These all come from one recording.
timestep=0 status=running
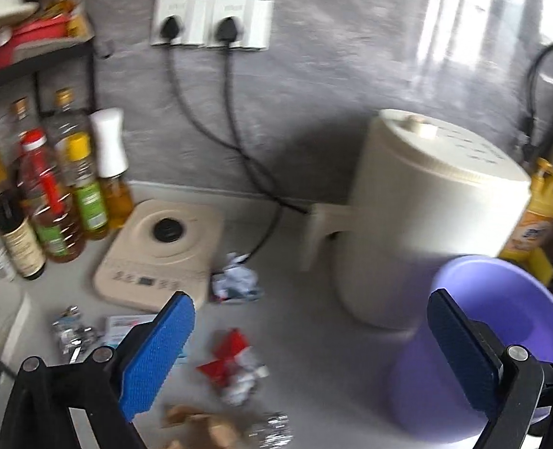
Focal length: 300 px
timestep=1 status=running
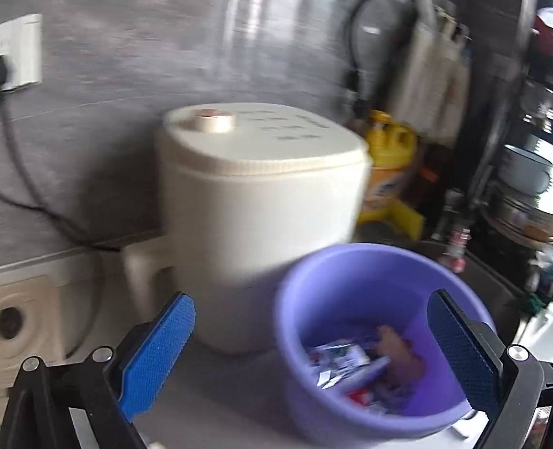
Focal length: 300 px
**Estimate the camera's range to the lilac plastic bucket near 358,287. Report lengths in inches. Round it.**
Roughly 12in from the viewpoint.

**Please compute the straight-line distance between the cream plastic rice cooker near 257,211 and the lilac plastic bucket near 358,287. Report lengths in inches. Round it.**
Around 6in, point to point.

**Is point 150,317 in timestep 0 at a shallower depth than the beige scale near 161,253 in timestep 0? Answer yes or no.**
Yes

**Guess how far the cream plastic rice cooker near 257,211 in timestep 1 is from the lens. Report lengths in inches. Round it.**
I'd say 9in.

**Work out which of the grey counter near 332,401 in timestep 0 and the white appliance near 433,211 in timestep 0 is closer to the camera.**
The white appliance is closer.

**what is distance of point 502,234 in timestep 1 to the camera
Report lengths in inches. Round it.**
Maybe 20in.

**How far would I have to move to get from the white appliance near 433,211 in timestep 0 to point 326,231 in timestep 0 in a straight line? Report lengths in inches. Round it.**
Close to 6in.

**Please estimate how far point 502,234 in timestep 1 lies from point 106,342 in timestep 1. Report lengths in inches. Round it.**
It's about 30in.

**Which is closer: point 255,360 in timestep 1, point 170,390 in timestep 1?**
Point 170,390 in timestep 1 is closer to the camera.

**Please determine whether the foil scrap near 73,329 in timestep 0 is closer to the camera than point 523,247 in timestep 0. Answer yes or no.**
Yes

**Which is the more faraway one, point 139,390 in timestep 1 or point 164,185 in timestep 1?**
The farther one is point 164,185 in timestep 1.

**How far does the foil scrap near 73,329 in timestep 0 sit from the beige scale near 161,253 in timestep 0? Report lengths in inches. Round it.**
Roughly 7in in a straight line.

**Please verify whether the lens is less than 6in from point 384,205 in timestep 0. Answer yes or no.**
No

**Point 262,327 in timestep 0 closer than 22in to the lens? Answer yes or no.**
Yes

